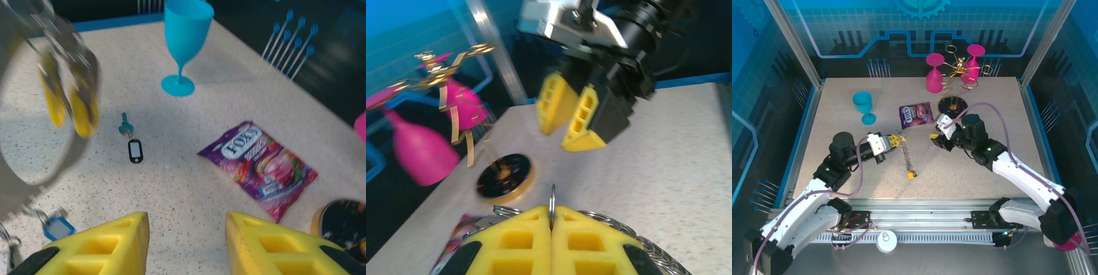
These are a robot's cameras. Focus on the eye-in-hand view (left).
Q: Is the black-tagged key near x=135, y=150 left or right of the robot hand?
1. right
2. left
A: 2
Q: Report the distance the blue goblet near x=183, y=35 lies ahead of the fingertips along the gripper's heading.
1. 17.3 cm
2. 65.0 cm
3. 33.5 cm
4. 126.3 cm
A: 3
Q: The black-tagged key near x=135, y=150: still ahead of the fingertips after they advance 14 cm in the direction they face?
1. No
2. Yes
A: 2
